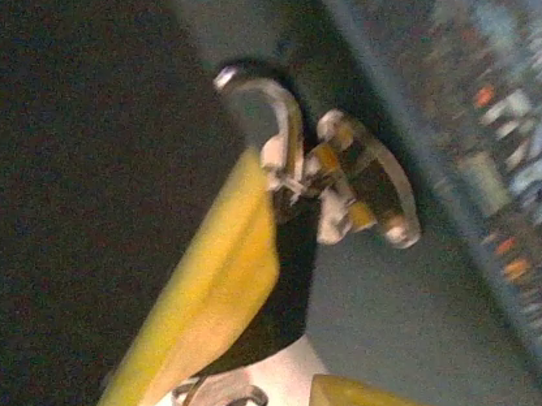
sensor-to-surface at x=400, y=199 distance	9.0 cm
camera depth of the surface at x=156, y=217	4.2 cm
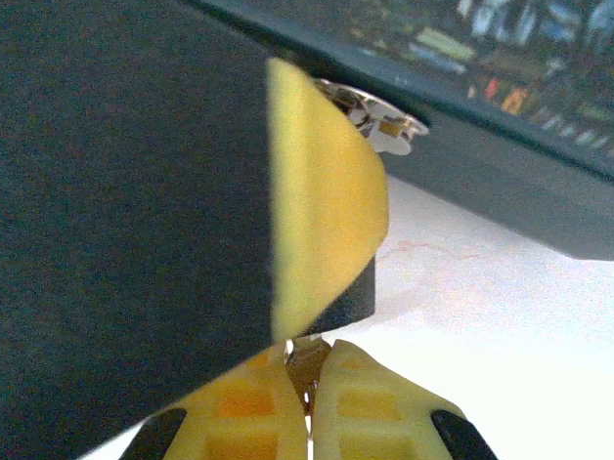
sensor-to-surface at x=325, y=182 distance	4.8 cm
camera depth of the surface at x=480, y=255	14.4 cm
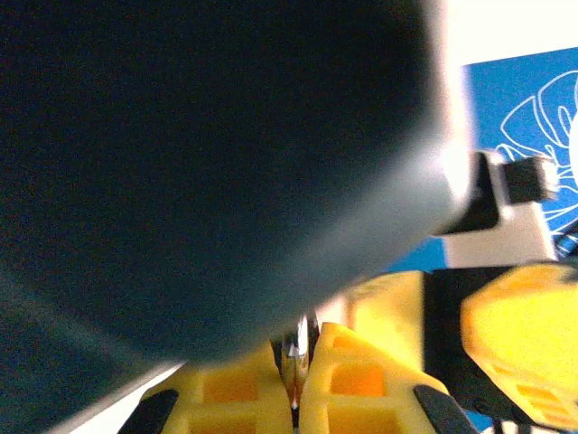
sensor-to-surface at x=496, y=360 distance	10.1 cm
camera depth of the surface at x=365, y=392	7.0 cm
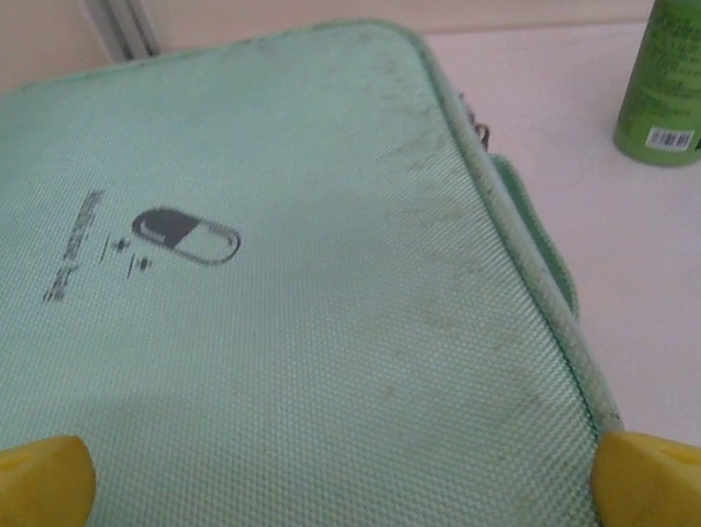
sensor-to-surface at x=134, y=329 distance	13.1 cm
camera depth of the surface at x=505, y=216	14.5 cm
